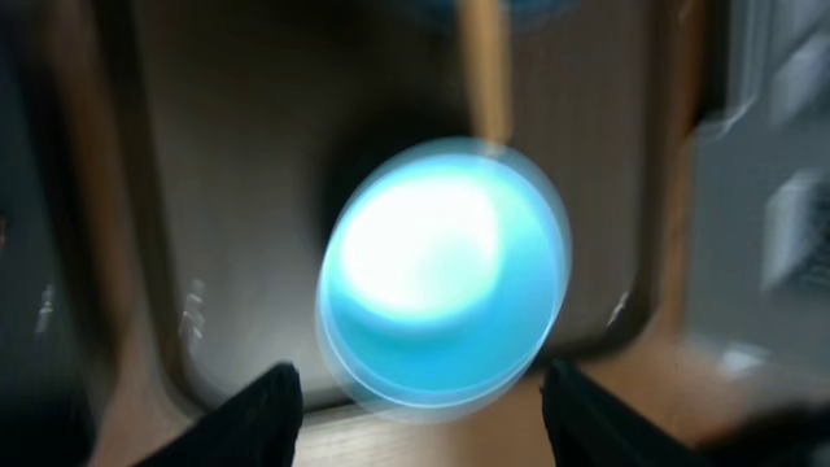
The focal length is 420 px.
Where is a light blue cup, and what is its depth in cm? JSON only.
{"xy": [442, 286], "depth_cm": 23.8}
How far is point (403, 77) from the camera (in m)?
0.22
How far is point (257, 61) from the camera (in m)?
0.20
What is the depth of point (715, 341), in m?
0.28
